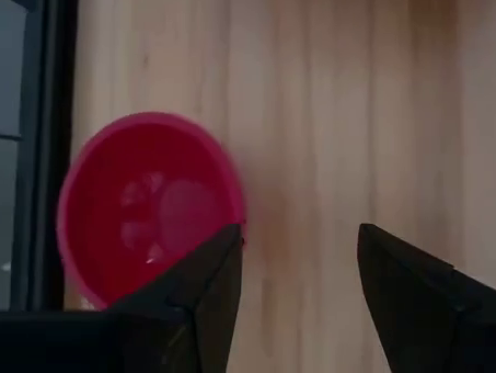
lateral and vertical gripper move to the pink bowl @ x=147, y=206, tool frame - left: 9 cm, then down: 4 cm
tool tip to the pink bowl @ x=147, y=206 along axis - 11 cm
